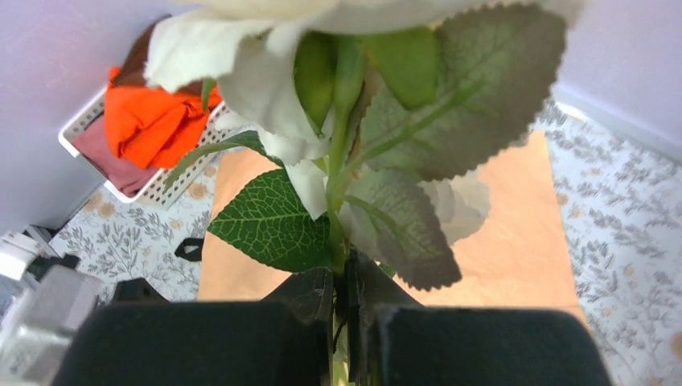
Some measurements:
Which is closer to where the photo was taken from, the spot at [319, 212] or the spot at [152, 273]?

the spot at [319, 212]

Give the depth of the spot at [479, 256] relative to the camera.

501 millimeters

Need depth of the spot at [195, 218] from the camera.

579 millimeters

